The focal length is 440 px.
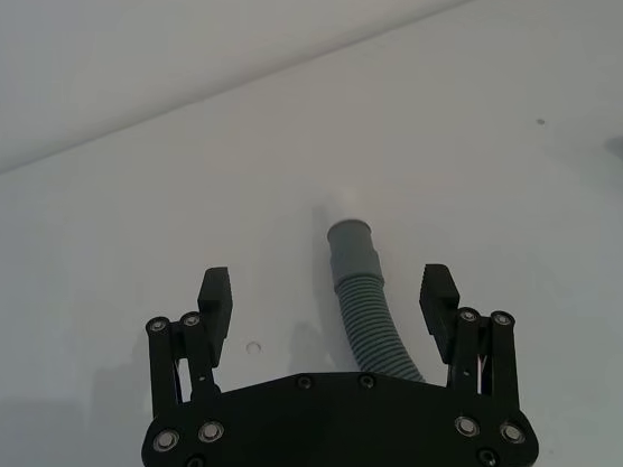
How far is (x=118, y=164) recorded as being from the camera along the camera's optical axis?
0.988ft

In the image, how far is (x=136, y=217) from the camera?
0.911 ft

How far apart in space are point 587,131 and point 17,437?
400 mm

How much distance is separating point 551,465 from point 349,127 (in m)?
0.232

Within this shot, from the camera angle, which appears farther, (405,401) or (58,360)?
(58,360)

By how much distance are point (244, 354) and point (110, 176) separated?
0.524 feet

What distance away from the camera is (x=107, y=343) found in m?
0.240

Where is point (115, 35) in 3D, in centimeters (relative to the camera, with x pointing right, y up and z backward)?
(-14.1, 14.3, -31.3)

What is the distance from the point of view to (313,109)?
1.079 feet

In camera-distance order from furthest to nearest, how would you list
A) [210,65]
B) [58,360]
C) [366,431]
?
[210,65]
[58,360]
[366,431]

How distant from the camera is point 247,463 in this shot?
9.4 centimetres

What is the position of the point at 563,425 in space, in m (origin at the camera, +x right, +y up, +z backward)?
(0.113, -0.086, -0.197)

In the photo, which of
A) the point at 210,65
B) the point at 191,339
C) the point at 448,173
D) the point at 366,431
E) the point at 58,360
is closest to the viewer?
the point at 366,431

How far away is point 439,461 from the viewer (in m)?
0.094

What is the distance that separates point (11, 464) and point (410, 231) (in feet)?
0.777

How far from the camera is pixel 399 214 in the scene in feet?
0.889

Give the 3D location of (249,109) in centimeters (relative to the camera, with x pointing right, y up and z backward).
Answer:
(-4.6, 9.2, -32.6)

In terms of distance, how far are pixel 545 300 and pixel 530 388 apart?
51mm

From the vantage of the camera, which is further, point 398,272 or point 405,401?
point 398,272

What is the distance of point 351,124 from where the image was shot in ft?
1.045

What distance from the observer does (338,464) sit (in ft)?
0.307

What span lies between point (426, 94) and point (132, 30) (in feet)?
0.734

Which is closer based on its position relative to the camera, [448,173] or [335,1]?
[448,173]
